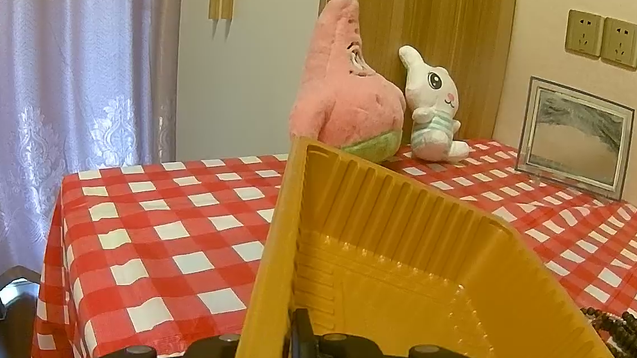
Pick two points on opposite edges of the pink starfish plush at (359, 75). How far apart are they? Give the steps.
True span ≈ 12.3 cm
Opposite edges: (305, 61), (395, 85)
Span in the image = √((395 - 305)² + (85 - 61)²) = 93 px
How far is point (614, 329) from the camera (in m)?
0.278
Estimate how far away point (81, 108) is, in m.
1.191
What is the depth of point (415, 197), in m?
0.320
